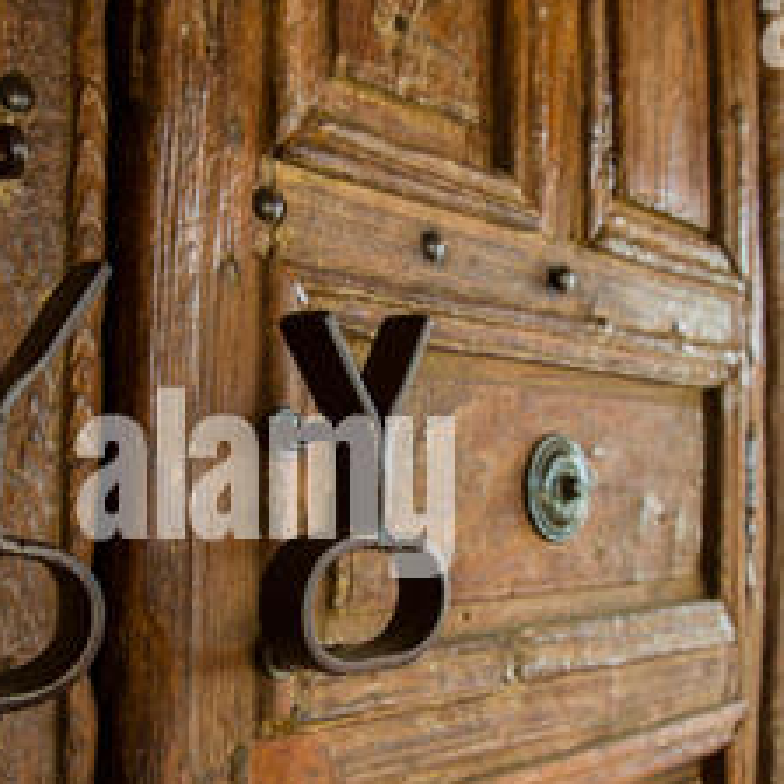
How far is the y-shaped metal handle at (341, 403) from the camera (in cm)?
46.8
